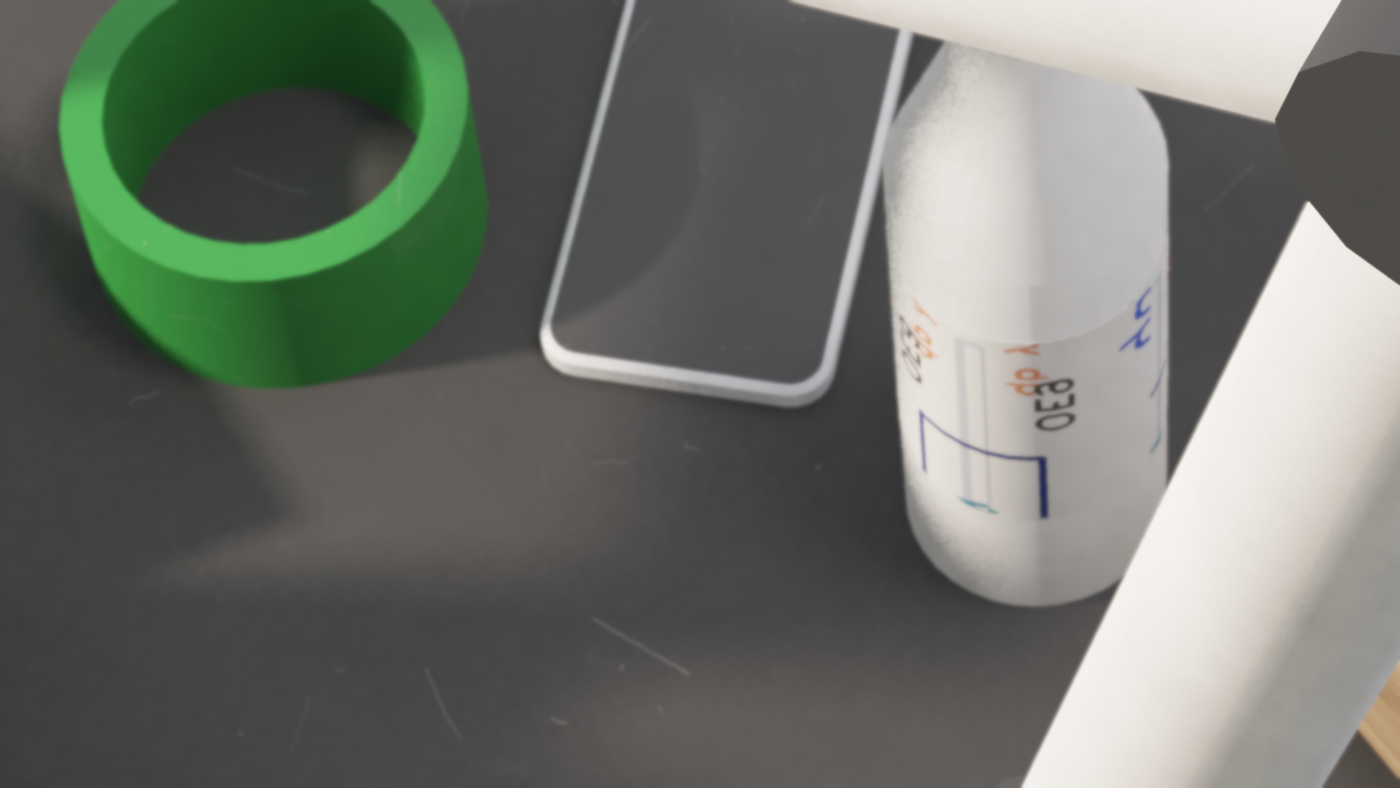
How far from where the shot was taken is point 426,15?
4.482ft

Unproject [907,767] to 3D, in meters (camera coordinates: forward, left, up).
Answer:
(1.310, -0.047, -0.084)

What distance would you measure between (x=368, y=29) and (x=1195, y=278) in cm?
20.5

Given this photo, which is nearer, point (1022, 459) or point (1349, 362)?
point (1349, 362)

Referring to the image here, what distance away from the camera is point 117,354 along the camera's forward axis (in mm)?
1380

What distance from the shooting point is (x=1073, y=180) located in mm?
1196

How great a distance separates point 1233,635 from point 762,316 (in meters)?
0.42

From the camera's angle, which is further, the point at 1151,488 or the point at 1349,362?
the point at 1151,488

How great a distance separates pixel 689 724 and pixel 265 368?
0.446 feet

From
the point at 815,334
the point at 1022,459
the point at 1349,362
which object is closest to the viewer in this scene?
the point at 1349,362

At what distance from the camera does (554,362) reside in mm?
1367

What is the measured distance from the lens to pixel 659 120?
1394 millimetres

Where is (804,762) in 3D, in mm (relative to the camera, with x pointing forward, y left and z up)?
(1312, -24, -83)

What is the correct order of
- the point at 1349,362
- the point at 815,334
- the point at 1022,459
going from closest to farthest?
the point at 1349,362 → the point at 1022,459 → the point at 815,334

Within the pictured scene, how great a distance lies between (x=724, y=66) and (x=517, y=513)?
0.13m

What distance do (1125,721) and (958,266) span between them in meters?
0.23

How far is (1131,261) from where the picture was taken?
1.22 m

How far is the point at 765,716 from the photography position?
131.9 centimetres

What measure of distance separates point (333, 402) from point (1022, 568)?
172mm

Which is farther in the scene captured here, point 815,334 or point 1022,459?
point 815,334

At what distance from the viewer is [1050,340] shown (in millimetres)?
1230

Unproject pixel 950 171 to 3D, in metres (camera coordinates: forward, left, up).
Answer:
(1.200, -0.052, 0.046)

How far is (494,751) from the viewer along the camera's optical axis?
1319 millimetres
